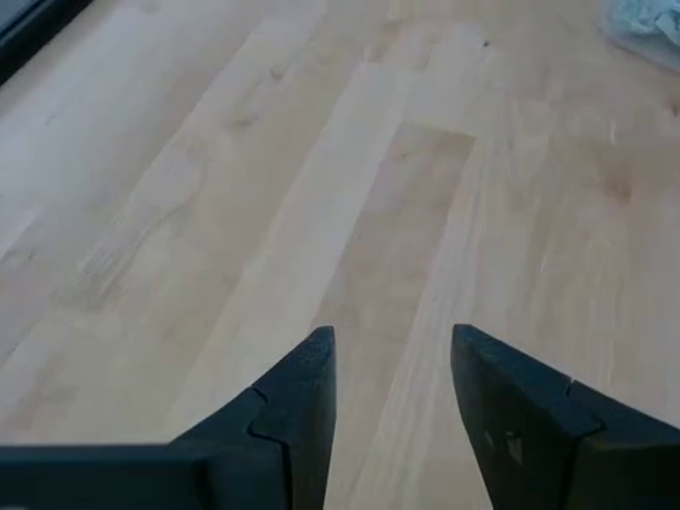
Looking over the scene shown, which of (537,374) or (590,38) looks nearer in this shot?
(537,374)

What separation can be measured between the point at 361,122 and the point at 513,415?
0.256 meters

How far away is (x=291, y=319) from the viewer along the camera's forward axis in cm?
23.6

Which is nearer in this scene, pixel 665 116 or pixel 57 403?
pixel 57 403

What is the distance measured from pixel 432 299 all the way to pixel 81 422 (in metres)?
0.180

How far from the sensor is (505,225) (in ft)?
0.833

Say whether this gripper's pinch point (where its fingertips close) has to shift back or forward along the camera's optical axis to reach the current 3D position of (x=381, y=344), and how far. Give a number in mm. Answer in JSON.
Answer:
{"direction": "forward", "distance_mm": 115}

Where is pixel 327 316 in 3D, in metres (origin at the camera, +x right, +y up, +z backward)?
(-0.006, -0.032, -0.235)

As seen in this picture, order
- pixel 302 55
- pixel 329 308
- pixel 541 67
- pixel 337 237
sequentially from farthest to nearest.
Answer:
pixel 302 55
pixel 541 67
pixel 337 237
pixel 329 308

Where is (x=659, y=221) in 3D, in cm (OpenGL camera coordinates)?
(17.5, 1.8, -24.7)

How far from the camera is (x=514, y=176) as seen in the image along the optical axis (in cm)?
27.1

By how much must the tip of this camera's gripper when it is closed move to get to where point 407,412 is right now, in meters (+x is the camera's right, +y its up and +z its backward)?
(0.019, -0.051, -0.098)

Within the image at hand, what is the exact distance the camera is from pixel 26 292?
0.257m

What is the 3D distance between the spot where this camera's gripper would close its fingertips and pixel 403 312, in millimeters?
125

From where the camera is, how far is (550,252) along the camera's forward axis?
243 mm

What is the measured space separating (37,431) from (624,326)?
28.6 centimetres

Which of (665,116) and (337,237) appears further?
(665,116)

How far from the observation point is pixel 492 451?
82 millimetres

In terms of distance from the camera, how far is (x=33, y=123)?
330 mm

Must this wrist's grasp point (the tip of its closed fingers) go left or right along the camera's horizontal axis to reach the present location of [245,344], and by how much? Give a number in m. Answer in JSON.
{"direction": "left", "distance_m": 0.059}

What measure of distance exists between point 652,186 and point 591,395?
0.805ft

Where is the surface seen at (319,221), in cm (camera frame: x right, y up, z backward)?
(-1.2, 1.9, -26.5)

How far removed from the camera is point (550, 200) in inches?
10.23

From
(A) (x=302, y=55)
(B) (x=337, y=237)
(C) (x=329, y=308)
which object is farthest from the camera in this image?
(A) (x=302, y=55)

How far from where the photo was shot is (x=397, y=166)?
0.926 feet

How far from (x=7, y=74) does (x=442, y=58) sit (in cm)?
33.6

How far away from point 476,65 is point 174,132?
0.215 metres
